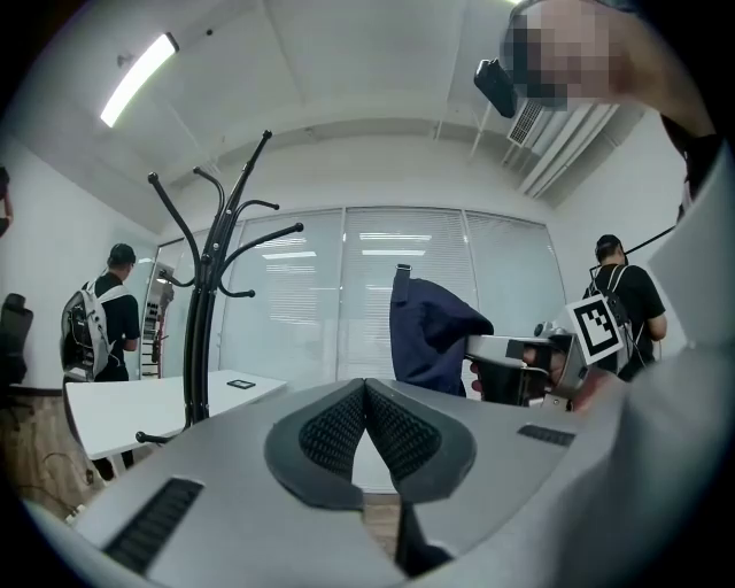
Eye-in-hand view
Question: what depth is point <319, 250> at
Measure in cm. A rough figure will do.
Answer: 140cm

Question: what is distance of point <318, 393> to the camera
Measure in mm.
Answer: 83mm

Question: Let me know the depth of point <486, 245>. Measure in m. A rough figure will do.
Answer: 1.32m

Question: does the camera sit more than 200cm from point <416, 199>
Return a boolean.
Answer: false

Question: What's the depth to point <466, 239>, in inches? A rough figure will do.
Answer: 53in

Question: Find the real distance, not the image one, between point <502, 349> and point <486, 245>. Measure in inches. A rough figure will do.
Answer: 62in

